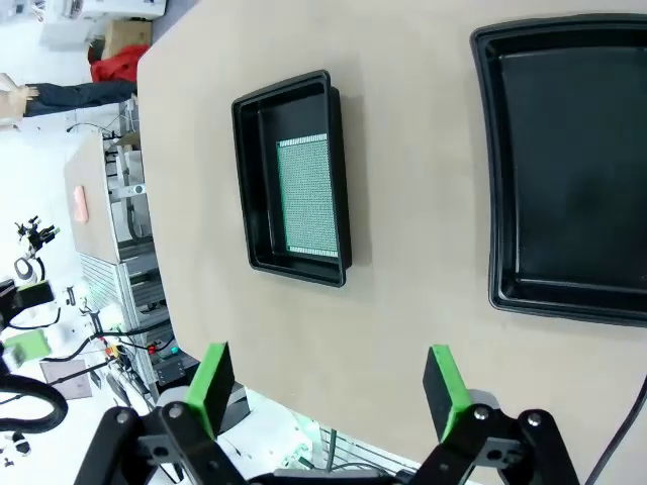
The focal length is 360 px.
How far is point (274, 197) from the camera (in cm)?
39.4
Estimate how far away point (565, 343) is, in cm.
22.2
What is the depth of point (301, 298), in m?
0.402
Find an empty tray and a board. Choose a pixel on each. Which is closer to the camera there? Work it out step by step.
Empty tray: pixel (570, 172), depth ≈ 19.7 cm
Board: pixel (306, 197), depth ≈ 36.0 cm
Depths: 19.7 < 36.0
Answer: empty tray
